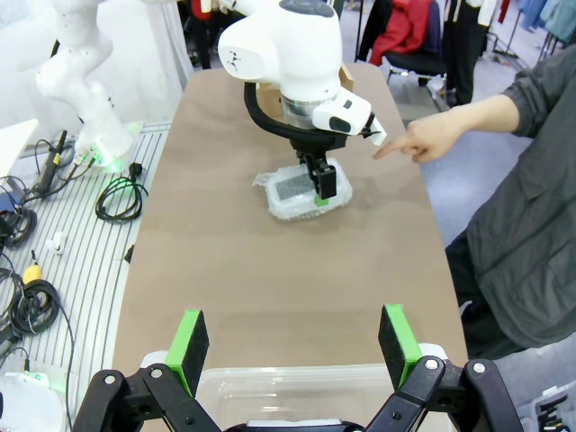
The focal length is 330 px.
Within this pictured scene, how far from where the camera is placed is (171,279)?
559 mm

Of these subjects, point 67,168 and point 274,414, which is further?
point 67,168

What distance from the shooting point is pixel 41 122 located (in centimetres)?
187.5

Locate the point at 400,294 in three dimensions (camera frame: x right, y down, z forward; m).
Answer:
(0.188, 0.121, 0.527)

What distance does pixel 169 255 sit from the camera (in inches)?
23.13

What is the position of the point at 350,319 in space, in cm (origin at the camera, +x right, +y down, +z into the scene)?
(9.9, 15.5, 50.8)

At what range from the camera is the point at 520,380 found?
3.780 feet

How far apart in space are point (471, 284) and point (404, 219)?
1.081 ft

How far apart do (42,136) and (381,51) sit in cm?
262.1

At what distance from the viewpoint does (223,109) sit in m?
0.829

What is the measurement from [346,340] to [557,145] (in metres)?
0.497

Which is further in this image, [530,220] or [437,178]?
[437,178]

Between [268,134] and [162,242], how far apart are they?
0.354 meters

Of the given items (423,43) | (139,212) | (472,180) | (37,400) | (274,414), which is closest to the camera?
(274,414)

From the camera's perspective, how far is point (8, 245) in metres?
0.750

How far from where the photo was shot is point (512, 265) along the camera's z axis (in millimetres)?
550

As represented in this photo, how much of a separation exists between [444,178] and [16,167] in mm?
2260

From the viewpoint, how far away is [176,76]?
1995 mm

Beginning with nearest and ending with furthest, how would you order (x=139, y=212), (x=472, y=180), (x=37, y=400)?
(x=37, y=400), (x=139, y=212), (x=472, y=180)

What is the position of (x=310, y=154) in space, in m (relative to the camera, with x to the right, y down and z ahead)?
(0.033, -0.109, 0.509)

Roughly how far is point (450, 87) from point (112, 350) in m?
2.684

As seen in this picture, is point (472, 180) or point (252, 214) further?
point (472, 180)

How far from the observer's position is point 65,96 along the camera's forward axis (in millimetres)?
672
